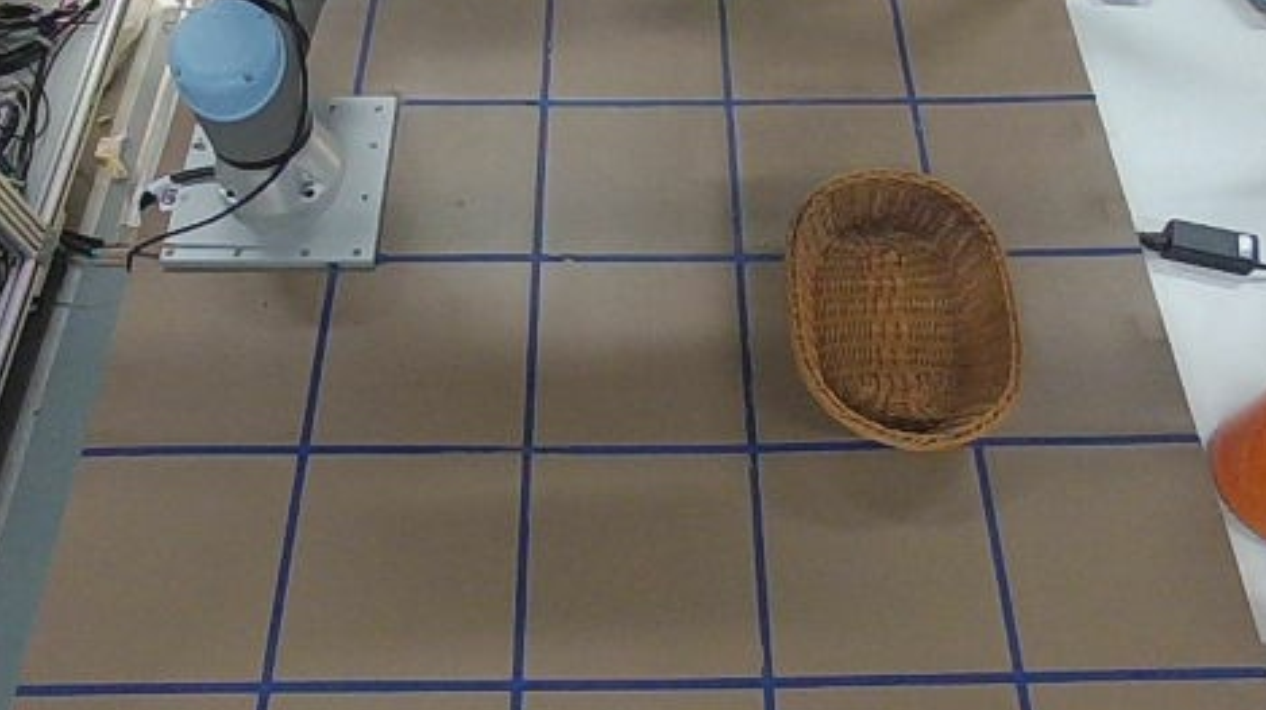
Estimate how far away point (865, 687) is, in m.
0.944
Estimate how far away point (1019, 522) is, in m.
1.022
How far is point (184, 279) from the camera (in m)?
1.171
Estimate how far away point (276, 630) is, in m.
0.975
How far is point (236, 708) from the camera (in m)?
0.938
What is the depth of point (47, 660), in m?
0.958
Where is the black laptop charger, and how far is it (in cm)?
(1229, 249), 124.5 cm
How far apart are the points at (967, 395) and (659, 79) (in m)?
0.570
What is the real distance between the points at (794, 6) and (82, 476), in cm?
106.0
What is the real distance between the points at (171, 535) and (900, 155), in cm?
94.6
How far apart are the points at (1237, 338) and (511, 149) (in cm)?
92.2
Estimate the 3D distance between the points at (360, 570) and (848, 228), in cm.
66.6
